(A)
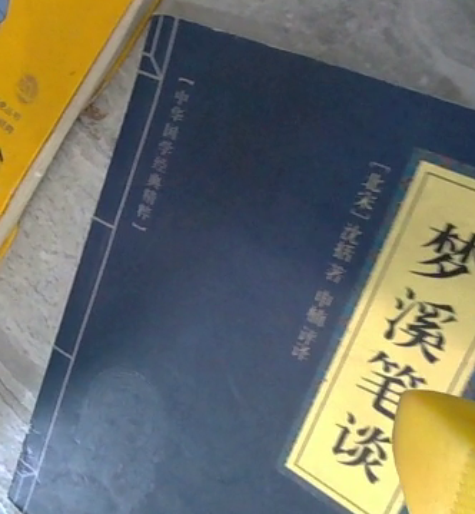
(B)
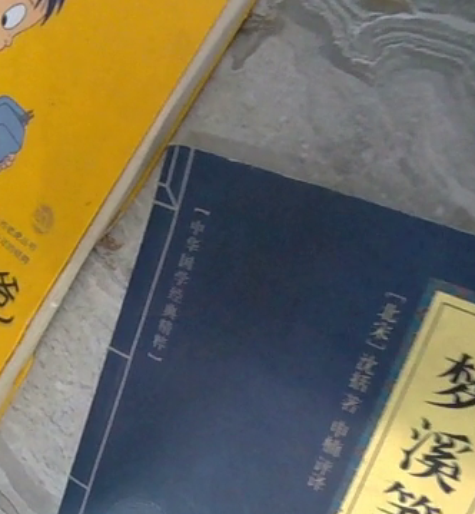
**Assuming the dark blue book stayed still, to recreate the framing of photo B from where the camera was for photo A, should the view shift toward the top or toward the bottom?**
toward the top

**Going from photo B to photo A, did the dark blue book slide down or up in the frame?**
up

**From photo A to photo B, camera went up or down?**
up

